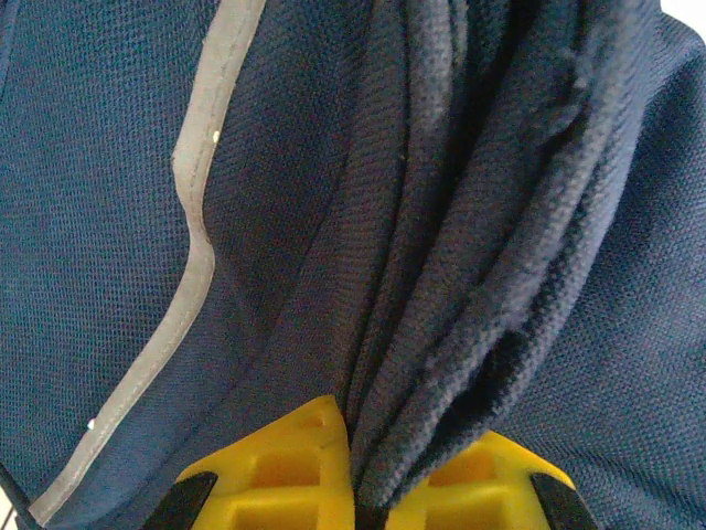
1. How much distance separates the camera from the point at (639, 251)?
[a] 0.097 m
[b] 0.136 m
[a] 0.097 m
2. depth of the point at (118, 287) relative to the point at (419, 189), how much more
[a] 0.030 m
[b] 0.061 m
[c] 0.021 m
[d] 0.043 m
[b] 0.061 m
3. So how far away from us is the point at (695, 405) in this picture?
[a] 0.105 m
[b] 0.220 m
[a] 0.105 m
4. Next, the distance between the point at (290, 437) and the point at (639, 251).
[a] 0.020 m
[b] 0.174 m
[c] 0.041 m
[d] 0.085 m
[d] 0.085 m
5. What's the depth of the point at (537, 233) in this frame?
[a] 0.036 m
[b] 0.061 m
[b] 0.061 m
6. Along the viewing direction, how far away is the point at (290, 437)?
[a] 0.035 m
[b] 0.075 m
[b] 0.075 m
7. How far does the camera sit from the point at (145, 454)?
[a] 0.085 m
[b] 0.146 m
[b] 0.146 m
